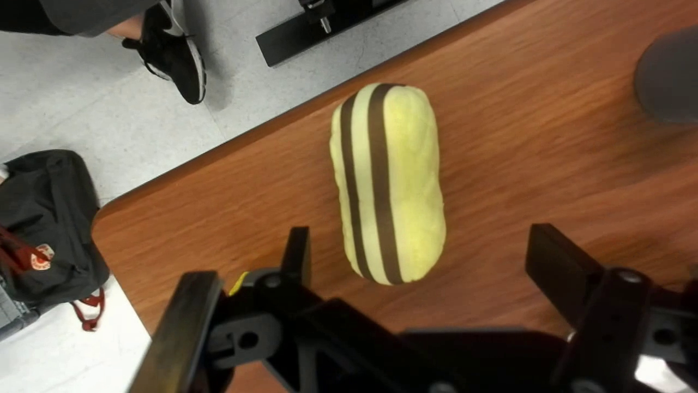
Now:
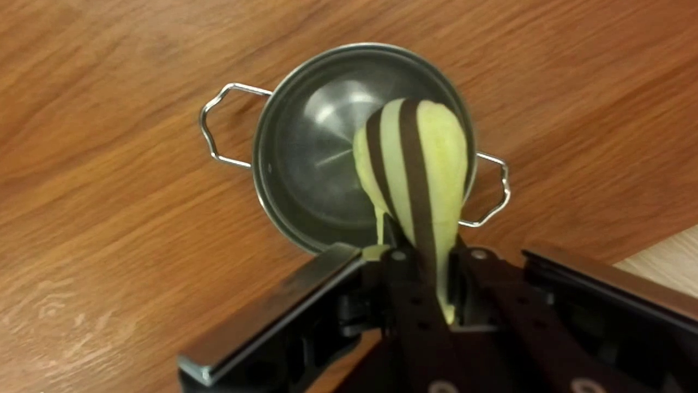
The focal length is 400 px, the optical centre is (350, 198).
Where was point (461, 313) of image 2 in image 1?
on the gripper
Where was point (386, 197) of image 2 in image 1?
moved
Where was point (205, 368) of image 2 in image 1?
on the gripper
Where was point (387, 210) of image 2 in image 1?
moved
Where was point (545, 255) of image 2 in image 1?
on the gripper
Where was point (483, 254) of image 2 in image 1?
on the gripper
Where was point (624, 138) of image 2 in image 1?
out of view
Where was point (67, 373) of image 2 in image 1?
out of view
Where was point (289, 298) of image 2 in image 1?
on the gripper
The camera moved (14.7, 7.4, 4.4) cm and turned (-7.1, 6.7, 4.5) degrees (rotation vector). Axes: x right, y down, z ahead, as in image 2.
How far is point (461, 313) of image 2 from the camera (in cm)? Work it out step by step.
Match in image 1: it moves with the camera, so can't triangulate
Depth by eye: about 12.8 cm
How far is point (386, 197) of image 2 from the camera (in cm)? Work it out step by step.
Match in image 1: it moved, so can't triangulate
Depth by eye: about 15.1 cm
